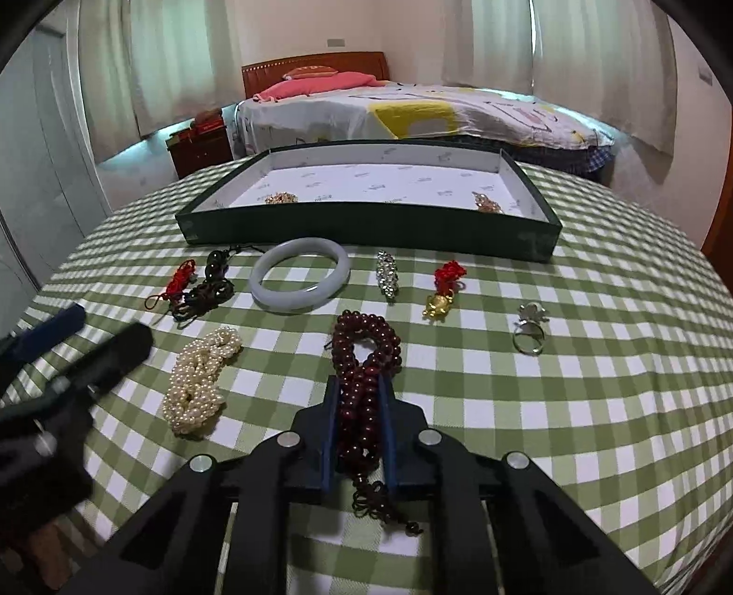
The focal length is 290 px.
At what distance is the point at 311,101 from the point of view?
0.666 m

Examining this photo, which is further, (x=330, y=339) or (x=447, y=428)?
(x=330, y=339)

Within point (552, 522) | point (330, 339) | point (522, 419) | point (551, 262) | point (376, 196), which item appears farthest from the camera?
point (376, 196)

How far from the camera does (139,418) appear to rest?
114 mm

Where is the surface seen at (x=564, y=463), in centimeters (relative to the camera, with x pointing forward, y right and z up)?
(8.9, 8.9, -7.1)

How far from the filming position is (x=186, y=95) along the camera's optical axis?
58.90 inches

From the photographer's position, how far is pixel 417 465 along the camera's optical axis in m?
0.067

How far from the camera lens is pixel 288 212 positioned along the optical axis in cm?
20.1

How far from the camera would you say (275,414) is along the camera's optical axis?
0.392 ft

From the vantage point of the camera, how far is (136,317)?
0.574 ft

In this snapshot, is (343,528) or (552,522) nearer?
(552,522)

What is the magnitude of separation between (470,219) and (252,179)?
0.963ft

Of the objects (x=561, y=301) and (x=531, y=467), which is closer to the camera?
(x=531, y=467)

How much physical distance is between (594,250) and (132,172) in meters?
2.773

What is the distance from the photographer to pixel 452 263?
0.554ft

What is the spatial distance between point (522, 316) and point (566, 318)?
0.034 m

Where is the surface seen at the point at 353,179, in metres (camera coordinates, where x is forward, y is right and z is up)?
(0.317, -0.014, 0.138)

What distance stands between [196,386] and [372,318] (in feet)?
0.314

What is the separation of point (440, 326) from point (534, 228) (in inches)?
3.96

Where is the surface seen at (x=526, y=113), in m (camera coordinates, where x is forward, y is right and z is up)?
(0.803, 0.614, 0.711)

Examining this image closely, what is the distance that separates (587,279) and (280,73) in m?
2.615

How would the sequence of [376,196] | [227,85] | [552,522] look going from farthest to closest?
[227,85], [376,196], [552,522]

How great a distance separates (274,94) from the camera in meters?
1.597
